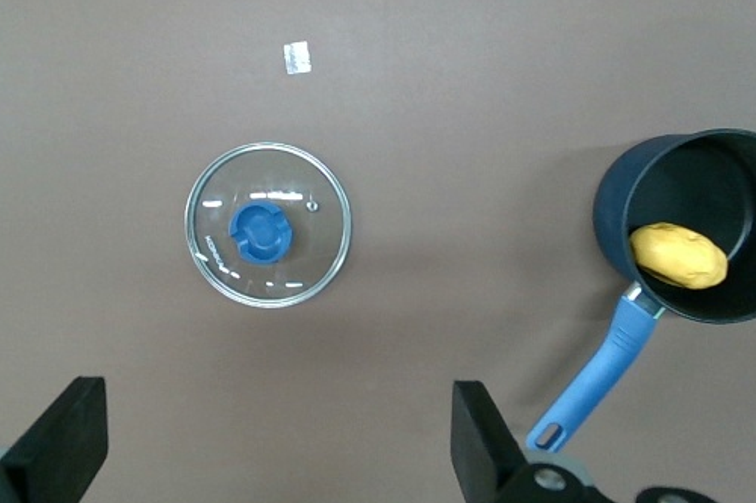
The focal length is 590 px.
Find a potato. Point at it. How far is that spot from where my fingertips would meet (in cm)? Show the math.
Where the fingertips would meet: at (282, 391), depth ≈ 16.4 cm
Potato: at (682, 257), depth ≈ 53.5 cm
Forward = object depth - fingertip depth = 53.5 - 16.4 = 37.1 cm
Right of the fingertips ≈ 34.5 cm
Down from the fingertips ≈ 1.9 cm
Straight-line distance = sqrt(forward^2 + right^2 + down^2) = sqrt(37.1^2 + 34.5^2 + 1.9^2) = 50.7 cm
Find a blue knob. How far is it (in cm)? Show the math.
Pixel: (262, 231)
Edge pixels: (248, 205), (276, 261)
Size in the image = sqrt((276 - 248)^2 + (261 - 205)^2) = 63 px
Actual size ≈ 6.0 cm
Depth = focal length * actual size / size in the image = 590 * 6.0 / 63 = 56.2 cm
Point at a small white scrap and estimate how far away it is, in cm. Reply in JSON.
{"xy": [295, 53], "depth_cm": 59.5}
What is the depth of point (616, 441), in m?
0.604
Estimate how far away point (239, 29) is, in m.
0.597
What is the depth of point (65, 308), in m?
0.630
